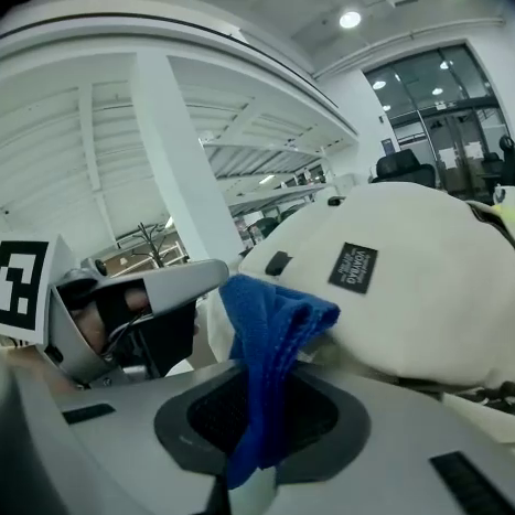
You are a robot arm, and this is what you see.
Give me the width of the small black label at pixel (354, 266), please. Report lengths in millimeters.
29 millimeters

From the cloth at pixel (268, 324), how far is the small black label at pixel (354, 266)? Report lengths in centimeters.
8.1 centimeters

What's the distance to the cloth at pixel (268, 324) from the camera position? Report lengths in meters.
0.096 meters

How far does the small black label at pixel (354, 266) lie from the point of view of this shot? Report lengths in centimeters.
12.2 centimeters

